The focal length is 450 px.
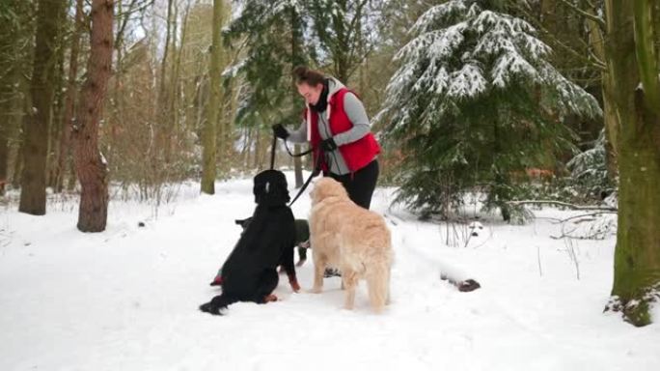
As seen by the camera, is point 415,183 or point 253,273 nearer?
point 253,273

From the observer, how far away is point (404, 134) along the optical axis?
355 inches

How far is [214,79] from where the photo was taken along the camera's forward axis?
44.2ft

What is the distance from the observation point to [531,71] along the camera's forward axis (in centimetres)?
782

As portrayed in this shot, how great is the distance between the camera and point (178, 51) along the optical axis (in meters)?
22.5

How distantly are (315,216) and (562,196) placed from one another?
27.2ft

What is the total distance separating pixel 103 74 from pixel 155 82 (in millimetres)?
12315

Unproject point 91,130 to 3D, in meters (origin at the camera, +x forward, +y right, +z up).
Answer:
(7.07, -3.72, 0.85)

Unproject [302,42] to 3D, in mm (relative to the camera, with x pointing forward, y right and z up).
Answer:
(14086, -854, 4448)

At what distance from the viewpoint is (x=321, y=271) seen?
447cm

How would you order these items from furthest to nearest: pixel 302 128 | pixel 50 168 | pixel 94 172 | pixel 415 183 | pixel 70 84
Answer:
pixel 50 168 > pixel 70 84 > pixel 415 183 > pixel 94 172 > pixel 302 128

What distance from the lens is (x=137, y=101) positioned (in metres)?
11.5

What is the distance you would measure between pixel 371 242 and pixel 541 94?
6.31 m

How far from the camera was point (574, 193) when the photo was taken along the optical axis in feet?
34.9

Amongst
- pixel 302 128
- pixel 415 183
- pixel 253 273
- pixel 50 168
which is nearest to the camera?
pixel 253 273

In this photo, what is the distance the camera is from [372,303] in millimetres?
3686

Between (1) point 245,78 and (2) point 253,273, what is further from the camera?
(1) point 245,78

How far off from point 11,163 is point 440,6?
811 inches

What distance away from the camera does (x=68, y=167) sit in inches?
610

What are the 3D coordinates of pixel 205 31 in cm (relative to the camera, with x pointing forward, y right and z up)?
(2620, -722, 889)

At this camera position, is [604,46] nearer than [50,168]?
Yes

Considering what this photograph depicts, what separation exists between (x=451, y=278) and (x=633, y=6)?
2.71 m

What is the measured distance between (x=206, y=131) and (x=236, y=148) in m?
19.1
